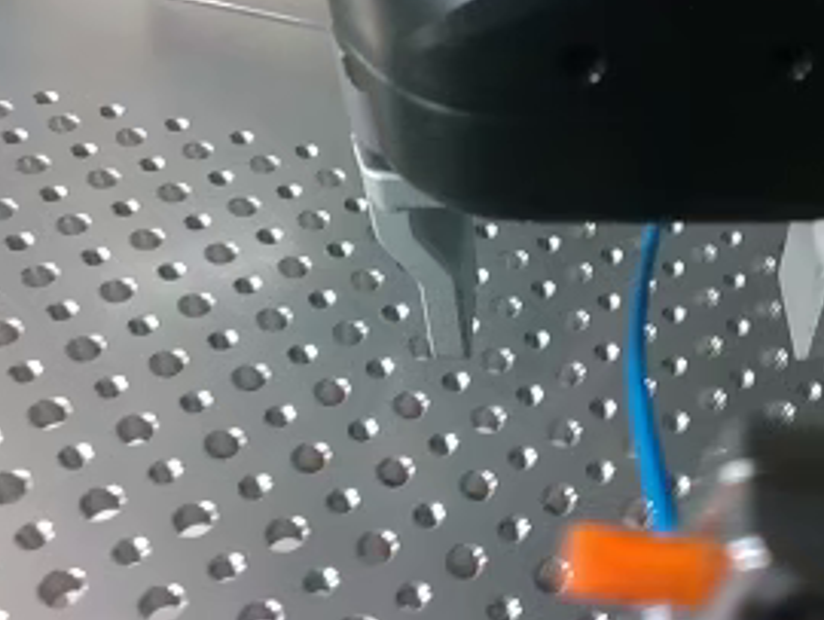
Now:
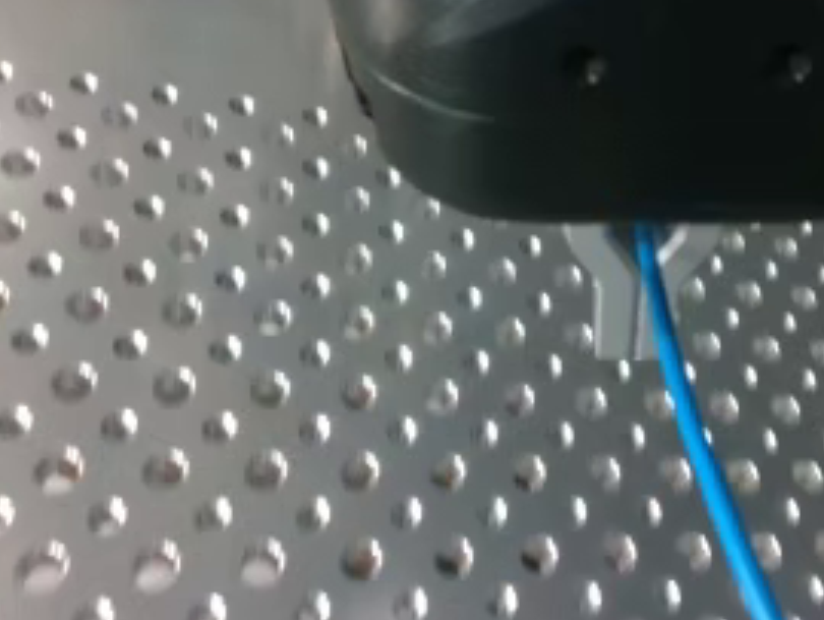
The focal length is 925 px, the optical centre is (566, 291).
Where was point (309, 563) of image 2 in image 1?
[414, 562]
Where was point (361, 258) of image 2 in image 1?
[512, 307]
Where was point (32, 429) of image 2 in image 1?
[208, 410]
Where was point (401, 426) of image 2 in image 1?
[520, 456]
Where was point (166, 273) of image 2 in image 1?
[342, 300]
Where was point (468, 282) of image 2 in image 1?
[607, 338]
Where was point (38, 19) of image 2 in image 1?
[283, 97]
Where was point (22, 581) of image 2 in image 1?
[173, 531]
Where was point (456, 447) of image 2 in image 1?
[569, 483]
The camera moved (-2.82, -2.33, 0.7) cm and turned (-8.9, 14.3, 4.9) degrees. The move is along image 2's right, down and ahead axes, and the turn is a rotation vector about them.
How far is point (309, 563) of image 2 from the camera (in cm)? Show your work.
Match in image 1: (414, 562)
Lens distortion: small
With the camera's turn undone = (414, 562) rotated by (8.9, -14.3, -4.9) degrees = (191, 447)
Shift in x = 191 − 309 = -118 px
Pixels from centre = 191 − 566 = -375 px
Depth = (focal length × move right − pixels from centre × move ahead) ÷ shift = (925 × (-2.82) − (-375) × 0.7) ÷ (-118) = (-2608.5 − (-262.5)) ÷ (-118) = -2346 ÷ (-118) = 19.9 cm
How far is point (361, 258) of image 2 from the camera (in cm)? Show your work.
Match in image 1: (512, 307)
Lens distortion: small
With the camera's turn undone = (512, 307) rotated by (8.9, -14.3, -4.9) degrees = (265, 174)
Shift in x = 265 − 361 = -96 px
Pixels from centre = 265 − 566 = -301 px
Depth = (focal length × move right − pixels from centre × move ahead) ÷ shift = (925 × (-2.82) − (-301) × 0.7) ÷ (-96) = (-2608.5 − (-210.7)) ÷ (-96) = -2397.8 ÷ (-96) = 25.0 cm
